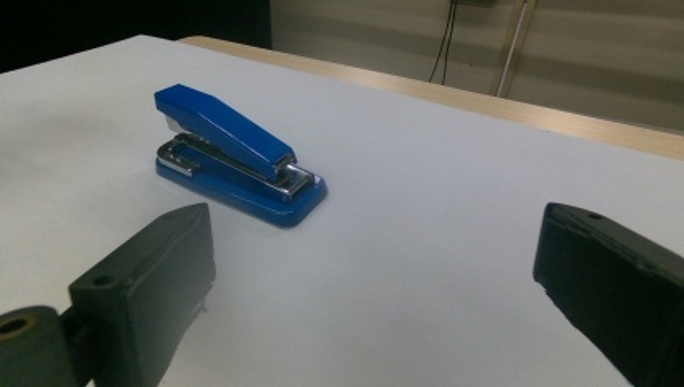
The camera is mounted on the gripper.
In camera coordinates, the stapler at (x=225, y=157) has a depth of 9.5 in.
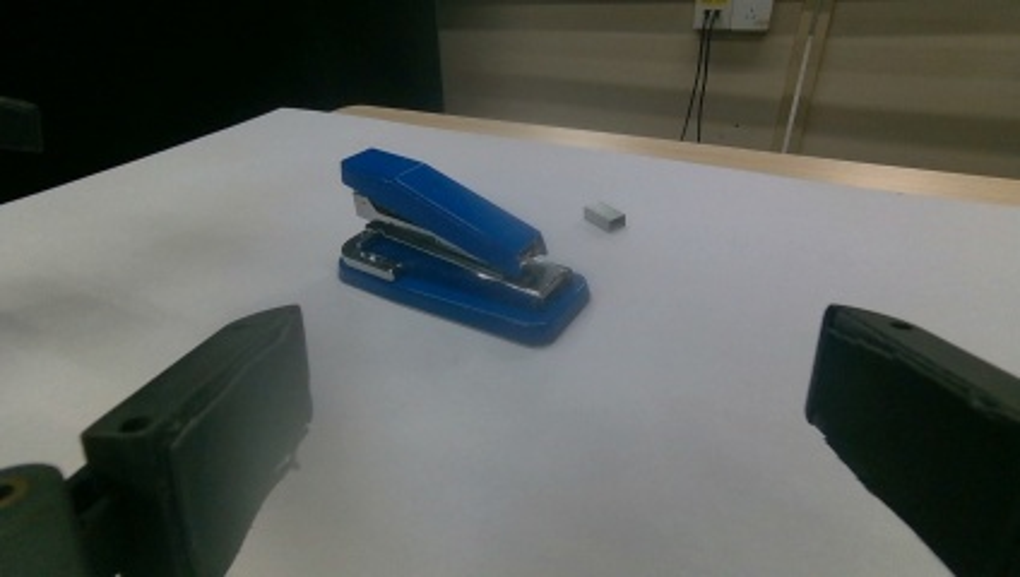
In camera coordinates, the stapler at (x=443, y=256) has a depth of 9.9 in.
